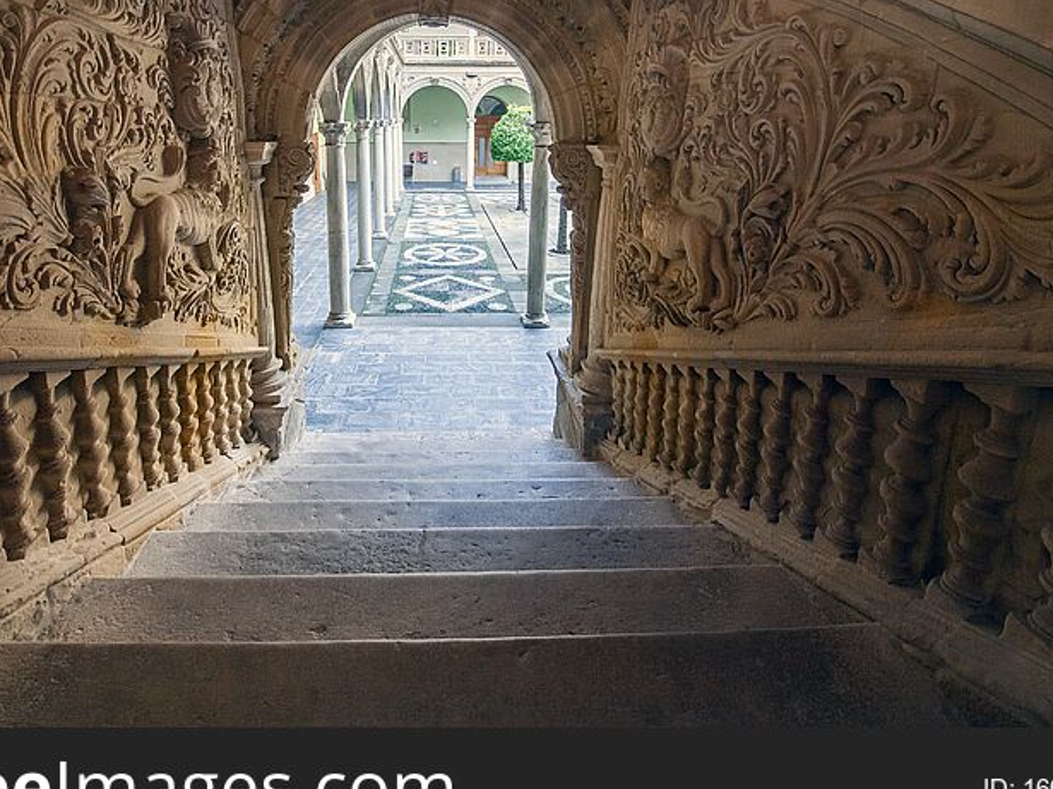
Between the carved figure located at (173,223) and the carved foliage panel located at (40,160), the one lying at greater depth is the carved figure.
